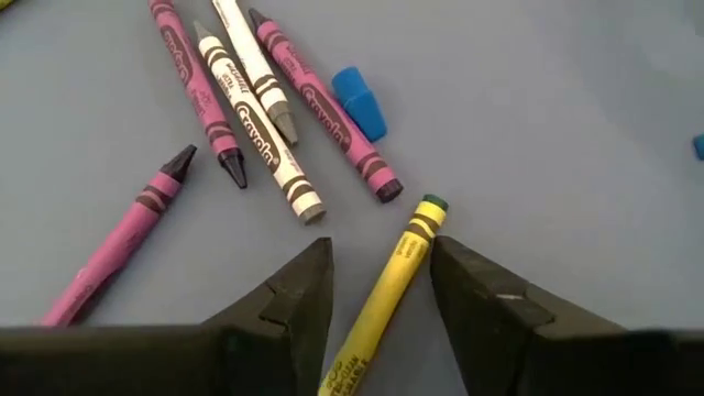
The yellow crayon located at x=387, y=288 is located 0.010 m from the end effector's fingertips.
